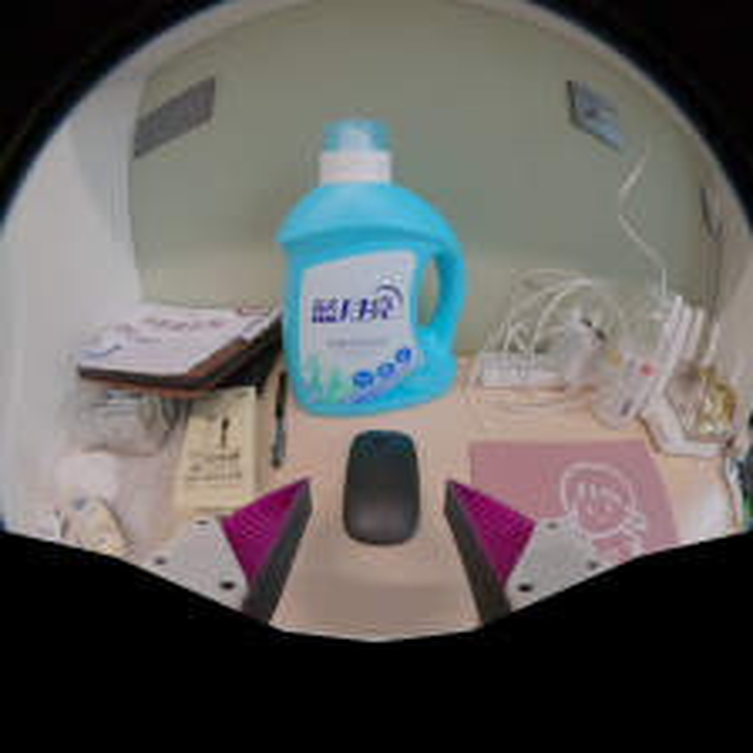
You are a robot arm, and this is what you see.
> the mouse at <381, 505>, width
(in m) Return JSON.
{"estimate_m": 0.053}
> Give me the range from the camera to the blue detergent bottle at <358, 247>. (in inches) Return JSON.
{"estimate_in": 8.1}
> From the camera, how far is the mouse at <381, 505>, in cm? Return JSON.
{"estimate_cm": 19.4}
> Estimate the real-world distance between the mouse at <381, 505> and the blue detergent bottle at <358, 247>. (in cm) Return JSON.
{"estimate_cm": 18.9}
